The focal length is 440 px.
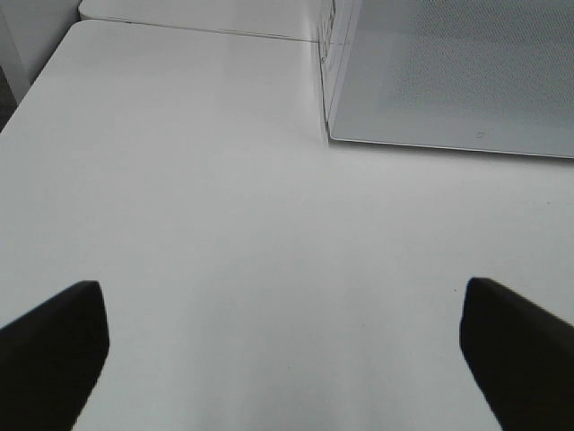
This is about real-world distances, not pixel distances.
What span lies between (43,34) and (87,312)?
22.65 inches

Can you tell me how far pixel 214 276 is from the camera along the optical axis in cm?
35.9

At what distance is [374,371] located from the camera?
1.041 feet

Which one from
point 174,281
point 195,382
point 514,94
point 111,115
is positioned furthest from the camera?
point 111,115

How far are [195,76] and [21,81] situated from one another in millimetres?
213

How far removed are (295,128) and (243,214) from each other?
0.138m

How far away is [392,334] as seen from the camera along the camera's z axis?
0.336 m

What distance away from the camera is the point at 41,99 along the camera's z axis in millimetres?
496

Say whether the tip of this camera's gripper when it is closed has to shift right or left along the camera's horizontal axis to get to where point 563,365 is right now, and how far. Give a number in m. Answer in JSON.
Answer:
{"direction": "right", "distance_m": 0.052}

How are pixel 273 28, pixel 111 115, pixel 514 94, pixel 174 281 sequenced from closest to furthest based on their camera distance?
pixel 174 281
pixel 514 94
pixel 111 115
pixel 273 28

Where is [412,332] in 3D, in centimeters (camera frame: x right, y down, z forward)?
(9.6, 10.4, 33.8)

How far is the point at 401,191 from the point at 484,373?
32.7 cm

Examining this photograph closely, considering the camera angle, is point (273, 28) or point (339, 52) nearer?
point (339, 52)

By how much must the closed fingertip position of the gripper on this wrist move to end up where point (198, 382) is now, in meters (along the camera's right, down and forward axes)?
(-0.059, 0.094, 0.182)

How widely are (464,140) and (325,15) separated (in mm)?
266

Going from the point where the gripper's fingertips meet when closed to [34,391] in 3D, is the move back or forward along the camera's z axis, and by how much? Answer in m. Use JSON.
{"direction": "back", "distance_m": 0.033}

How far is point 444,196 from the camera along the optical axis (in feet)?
1.416

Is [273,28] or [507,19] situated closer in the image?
[507,19]

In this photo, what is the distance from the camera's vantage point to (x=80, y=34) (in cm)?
59.3

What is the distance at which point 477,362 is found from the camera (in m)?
0.115

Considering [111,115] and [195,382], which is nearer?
[195,382]

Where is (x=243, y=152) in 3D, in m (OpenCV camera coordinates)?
(-0.044, -0.046, 0.461)

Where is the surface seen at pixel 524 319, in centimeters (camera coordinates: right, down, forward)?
(5.1, 2.6, 9.5)

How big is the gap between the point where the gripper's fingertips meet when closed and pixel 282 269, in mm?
248

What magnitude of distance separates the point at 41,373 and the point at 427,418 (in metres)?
0.278

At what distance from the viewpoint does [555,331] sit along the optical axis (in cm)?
8.9

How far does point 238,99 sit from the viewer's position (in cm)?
52.4
